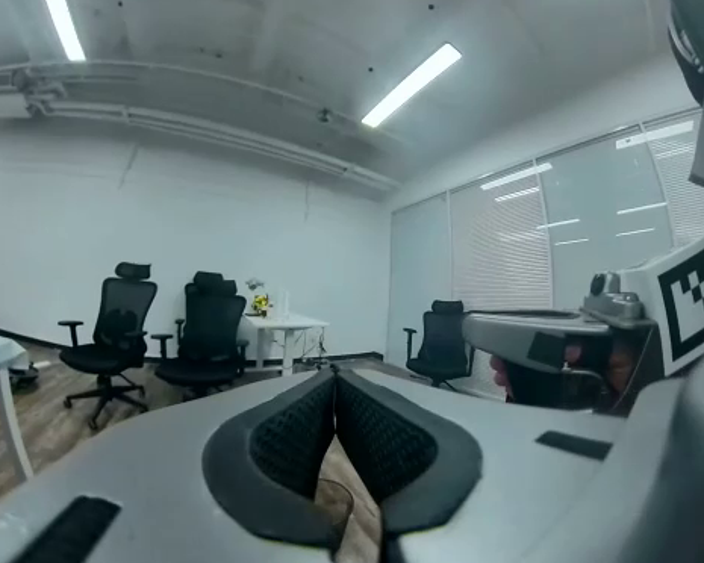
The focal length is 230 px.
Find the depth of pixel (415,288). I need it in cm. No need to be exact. Approx. 308 cm.
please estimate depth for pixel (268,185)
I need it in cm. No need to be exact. Approx. 279 cm.
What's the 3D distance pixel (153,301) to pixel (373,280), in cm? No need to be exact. Approx. 299 cm.
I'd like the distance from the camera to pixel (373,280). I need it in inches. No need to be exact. Approx. 142 in.
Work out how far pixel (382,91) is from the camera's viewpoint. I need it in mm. Approx. 2417 mm.
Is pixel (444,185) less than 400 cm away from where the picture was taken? Yes.
